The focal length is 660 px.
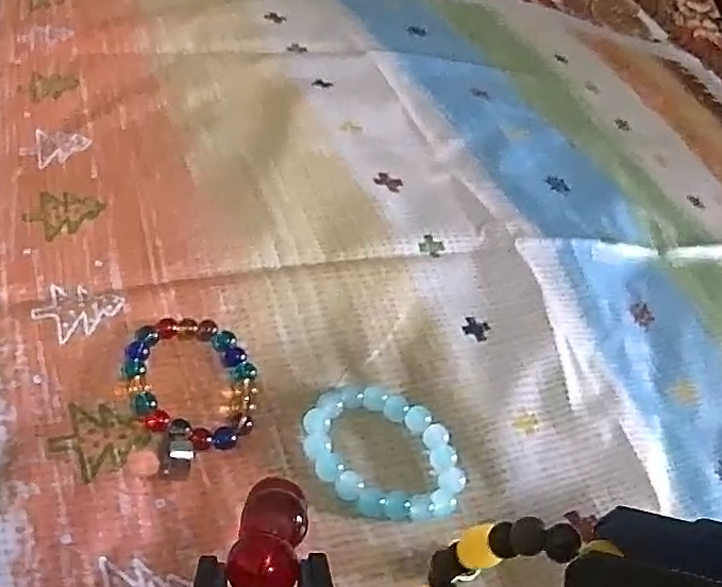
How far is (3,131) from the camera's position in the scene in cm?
34.6

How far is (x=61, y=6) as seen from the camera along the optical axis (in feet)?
1.51

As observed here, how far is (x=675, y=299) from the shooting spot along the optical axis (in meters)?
0.42

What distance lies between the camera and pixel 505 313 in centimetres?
34.7

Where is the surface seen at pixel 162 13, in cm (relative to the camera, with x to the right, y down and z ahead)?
(-15.2, -23.7, 48.8)

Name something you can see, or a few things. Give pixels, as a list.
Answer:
- multicolour bead bracelet (191, 393)
- red bead bracelet (266, 569)
- light blue bead bracelet (383, 452)

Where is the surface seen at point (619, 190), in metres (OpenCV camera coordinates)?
(0.207, -0.088, 0.494)

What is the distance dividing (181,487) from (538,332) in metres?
0.20

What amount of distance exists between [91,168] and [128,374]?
0.470ft

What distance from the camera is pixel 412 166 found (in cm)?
41.8

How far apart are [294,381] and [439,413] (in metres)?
0.07

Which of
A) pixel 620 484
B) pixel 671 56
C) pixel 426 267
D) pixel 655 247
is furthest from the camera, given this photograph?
pixel 671 56

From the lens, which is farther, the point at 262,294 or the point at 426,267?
the point at 426,267

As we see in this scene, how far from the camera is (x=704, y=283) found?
0.46 metres

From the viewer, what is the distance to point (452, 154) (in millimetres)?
444

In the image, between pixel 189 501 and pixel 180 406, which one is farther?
pixel 180 406

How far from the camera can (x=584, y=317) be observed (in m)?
0.37

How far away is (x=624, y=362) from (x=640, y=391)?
0.02m
